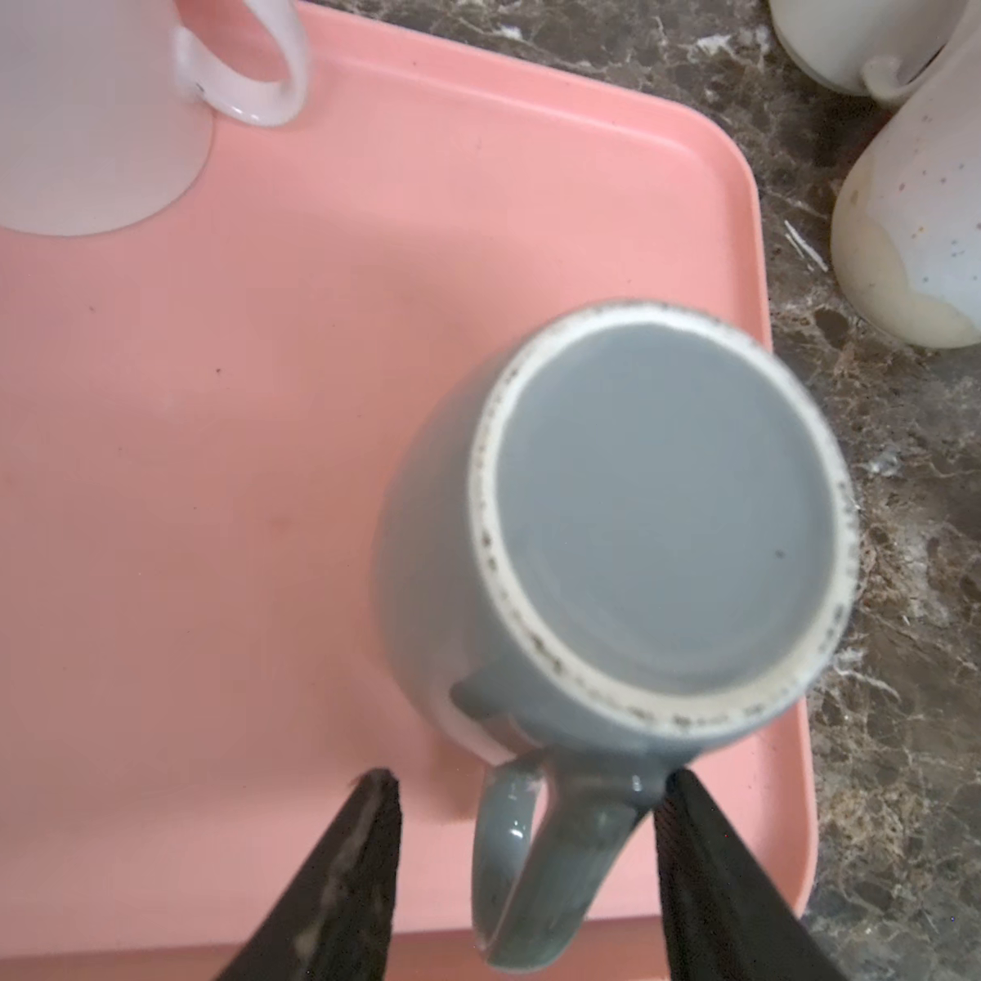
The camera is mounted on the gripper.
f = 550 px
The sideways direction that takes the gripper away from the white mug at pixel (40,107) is right.
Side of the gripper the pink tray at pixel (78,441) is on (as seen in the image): left
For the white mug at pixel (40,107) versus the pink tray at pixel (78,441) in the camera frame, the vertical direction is up.
